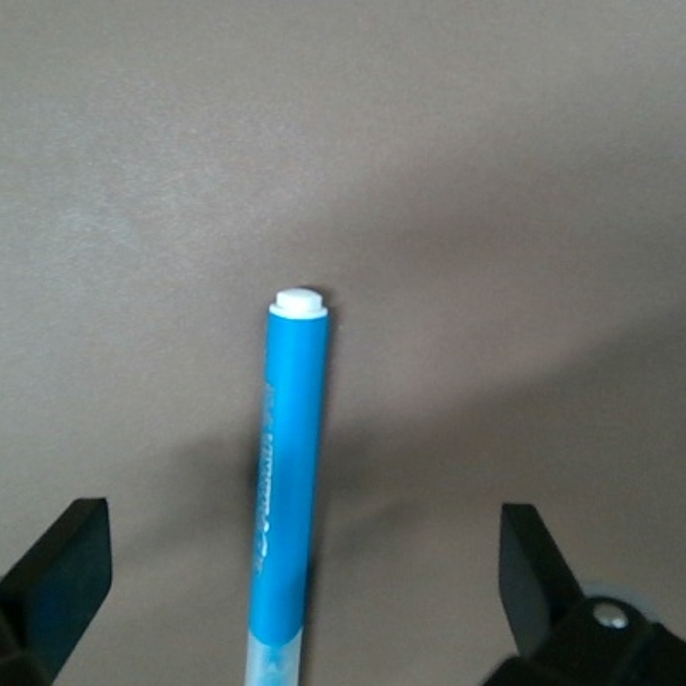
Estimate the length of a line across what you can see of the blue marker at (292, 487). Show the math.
Physical size ~ 1.5 cm
Opposite edges: (257, 485), (313, 489)
Size in pixels = sqrt((313 - 257)**2 + (489 - 485)**2) = 56 px
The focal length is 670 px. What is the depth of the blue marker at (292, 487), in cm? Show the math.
Depth = focal length * physical size / size in pixels = 670 * 1.5 / 56 = 17.9 cm
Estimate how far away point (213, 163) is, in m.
0.181
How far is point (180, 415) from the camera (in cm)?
18.9
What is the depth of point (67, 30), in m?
0.179
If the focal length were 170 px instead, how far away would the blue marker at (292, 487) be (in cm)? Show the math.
Depth = focal length * physical size / size in pixels = 170 * 1.5 / 56 = 4.6 cm
